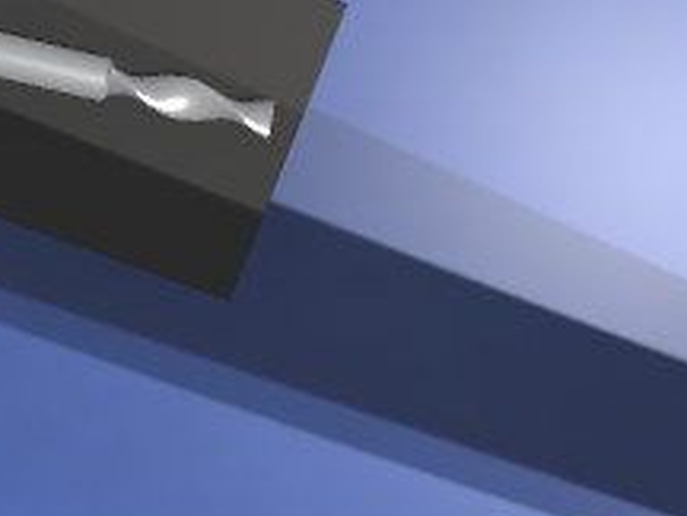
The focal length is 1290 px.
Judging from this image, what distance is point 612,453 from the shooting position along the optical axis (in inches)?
19.05

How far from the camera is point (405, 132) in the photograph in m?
0.446

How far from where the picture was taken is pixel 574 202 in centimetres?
46.0

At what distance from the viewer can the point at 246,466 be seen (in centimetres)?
46.6

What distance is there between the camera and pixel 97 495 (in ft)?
1.512
